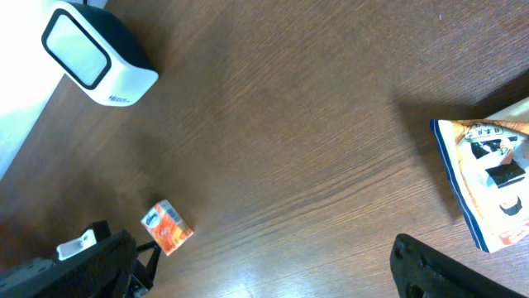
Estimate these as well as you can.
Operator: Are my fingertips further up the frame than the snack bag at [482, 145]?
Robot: No.
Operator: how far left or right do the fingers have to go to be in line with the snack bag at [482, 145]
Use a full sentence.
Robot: For the fingers to line up with the snack bag at [482, 145], the hand should shift 6.9 inches right.
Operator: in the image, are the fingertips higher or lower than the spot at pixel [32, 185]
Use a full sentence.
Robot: The fingertips are lower in the image.
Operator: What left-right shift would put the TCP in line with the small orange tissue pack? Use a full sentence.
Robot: The left/right displacement of the small orange tissue pack relative to the tool tip is 6.5 inches left.
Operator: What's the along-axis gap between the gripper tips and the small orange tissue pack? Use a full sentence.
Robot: Along the gripper's pointing direction, the small orange tissue pack lies ahead of the fingertips by 10.8 inches.
